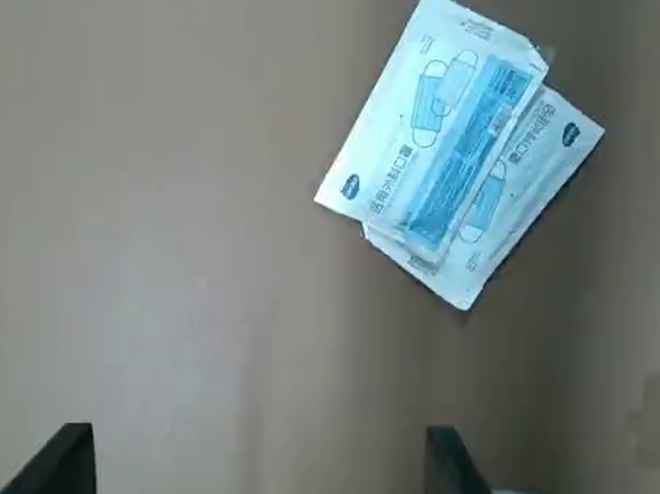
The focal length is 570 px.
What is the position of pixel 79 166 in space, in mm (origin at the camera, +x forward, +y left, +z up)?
(581, 266, 86)

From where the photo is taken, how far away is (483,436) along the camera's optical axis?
645 millimetres

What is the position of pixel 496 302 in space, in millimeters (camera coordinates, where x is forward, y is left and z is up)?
(632, -182, -62)

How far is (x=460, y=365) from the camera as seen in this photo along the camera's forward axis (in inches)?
25.01

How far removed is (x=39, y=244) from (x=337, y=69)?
1.210 ft

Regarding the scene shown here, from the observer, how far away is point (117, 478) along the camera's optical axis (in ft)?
2.012

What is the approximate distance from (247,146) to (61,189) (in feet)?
0.667

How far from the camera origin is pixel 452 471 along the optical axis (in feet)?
0.384

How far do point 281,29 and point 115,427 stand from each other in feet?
1.533

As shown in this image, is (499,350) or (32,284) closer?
(32,284)

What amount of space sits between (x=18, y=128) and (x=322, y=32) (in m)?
0.335

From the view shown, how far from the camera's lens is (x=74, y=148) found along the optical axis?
57.9 centimetres

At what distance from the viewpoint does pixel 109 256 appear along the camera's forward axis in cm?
59.2

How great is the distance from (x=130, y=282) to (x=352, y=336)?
0.249 m

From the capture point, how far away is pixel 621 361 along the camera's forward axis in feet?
2.138

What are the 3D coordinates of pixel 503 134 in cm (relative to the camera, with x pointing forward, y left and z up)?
(58.9, -17.7, 11.5)

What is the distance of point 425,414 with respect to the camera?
0.637 meters

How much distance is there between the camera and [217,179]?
0.595 metres

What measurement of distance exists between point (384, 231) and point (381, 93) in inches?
5.67
